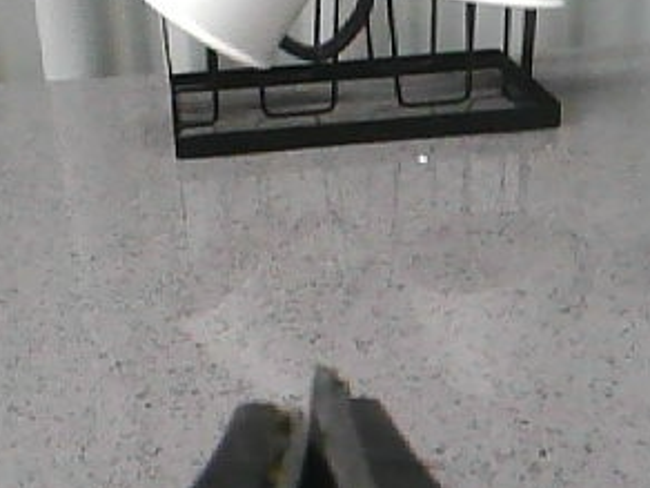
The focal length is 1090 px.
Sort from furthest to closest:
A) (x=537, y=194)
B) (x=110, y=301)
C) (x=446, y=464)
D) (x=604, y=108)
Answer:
(x=604, y=108) → (x=537, y=194) → (x=110, y=301) → (x=446, y=464)

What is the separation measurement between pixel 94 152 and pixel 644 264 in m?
0.32

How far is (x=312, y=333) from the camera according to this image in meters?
0.44

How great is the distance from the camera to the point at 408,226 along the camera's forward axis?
53.0 centimetres

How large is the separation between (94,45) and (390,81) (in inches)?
8.48

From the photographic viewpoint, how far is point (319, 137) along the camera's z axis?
24.93 inches

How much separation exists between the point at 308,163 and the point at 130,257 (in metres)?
0.14

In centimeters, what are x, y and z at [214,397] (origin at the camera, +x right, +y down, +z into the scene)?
(-4.0, 5.6, 39.9)

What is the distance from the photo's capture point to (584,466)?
1.168 feet

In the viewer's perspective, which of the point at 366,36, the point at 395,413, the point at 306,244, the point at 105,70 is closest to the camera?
the point at 395,413

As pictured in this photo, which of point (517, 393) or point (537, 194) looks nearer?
point (517, 393)

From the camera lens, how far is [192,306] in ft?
1.52

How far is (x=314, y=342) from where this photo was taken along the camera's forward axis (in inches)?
17.03

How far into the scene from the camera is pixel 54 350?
0.43m

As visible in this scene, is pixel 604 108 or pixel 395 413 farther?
pixel 604 108

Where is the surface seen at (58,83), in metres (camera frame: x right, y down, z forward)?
(-0.188, -0.114, 0.773)

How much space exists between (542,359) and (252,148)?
10.42 inches

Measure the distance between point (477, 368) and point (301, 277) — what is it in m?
0.10

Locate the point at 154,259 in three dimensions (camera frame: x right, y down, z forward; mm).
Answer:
(-79, 7, 507)

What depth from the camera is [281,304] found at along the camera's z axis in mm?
462

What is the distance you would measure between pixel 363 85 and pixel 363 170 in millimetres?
148

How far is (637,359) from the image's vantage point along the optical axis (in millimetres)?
413
